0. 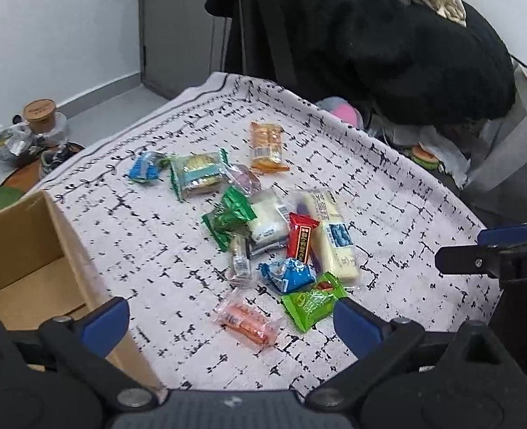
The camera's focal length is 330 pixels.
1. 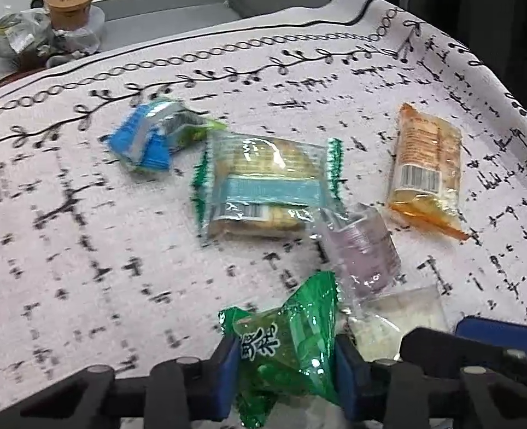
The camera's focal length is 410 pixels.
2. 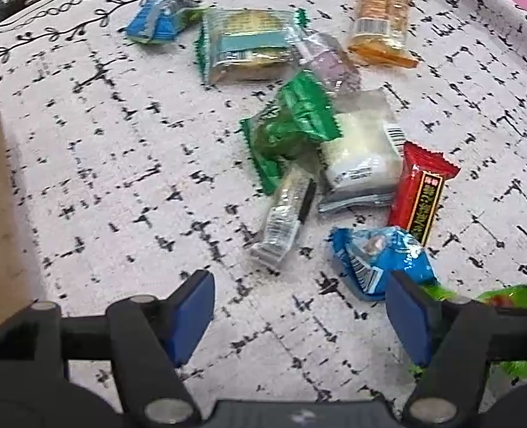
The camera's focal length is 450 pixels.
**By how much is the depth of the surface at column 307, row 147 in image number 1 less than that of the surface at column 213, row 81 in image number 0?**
38.0cm

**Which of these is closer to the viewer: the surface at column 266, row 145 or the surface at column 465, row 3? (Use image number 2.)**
the surface at column 266, row 145

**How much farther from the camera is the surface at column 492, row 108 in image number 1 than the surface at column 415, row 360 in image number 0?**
19.5cm

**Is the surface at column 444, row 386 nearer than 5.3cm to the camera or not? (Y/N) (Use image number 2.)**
N

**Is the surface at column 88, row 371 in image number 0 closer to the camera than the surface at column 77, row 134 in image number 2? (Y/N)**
Y

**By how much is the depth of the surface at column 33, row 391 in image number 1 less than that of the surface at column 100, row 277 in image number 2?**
7.3cm

